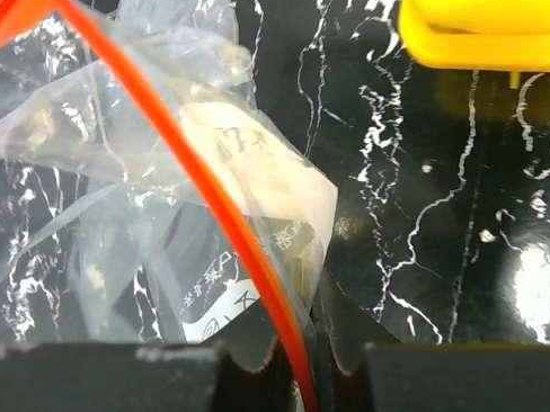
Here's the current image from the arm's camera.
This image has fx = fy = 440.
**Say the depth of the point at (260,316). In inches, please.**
3.7

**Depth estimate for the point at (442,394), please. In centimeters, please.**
3.2

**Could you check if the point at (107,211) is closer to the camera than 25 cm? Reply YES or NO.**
NO.

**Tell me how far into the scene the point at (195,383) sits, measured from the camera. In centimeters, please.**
3.9

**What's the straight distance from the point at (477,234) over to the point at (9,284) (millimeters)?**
393

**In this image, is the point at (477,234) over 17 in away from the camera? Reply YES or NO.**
NO.

